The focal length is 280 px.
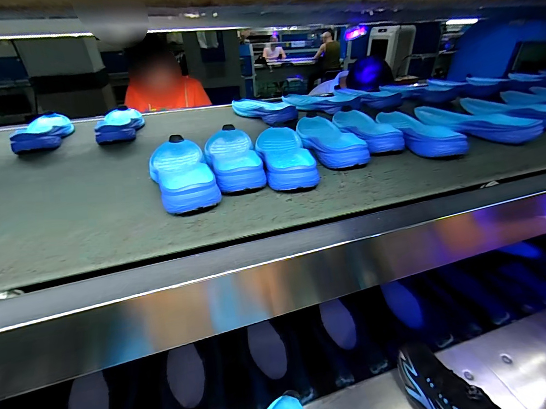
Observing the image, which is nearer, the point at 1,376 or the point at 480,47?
the point at 1,376

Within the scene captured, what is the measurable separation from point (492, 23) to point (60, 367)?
6.089ft

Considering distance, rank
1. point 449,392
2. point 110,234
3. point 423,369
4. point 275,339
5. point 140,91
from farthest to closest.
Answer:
1. point 140,91
2. point 275,339
3. point 423,369
4. point 449,392
5. point 110,234

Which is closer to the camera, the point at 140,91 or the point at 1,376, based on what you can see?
the point at 1,376

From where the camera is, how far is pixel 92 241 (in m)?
0.34

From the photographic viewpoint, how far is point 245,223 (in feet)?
1.19

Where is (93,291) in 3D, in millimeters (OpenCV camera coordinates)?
(-177, 86, 272)

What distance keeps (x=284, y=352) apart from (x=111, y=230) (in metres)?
0.48

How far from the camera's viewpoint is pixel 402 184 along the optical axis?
431 millimetres

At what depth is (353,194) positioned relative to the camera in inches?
16.27

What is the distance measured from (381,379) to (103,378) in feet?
1.90

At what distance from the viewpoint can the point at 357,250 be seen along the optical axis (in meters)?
0.70

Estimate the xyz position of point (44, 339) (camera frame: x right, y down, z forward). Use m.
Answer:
(-0.376, 0.222, 0.453)

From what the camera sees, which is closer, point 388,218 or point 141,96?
point 388,218

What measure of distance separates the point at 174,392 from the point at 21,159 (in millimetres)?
586

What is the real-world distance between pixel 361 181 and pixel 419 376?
15.82 inches

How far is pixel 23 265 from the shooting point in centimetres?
31.3

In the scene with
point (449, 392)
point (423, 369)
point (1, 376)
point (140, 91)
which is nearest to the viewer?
point (1, 376)

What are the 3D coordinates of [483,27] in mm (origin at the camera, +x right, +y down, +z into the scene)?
(952, -802, 1248)

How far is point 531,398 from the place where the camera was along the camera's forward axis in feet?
1.80

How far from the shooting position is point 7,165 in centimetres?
55.0

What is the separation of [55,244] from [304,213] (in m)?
0.32

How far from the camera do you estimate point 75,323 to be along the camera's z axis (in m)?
0.52
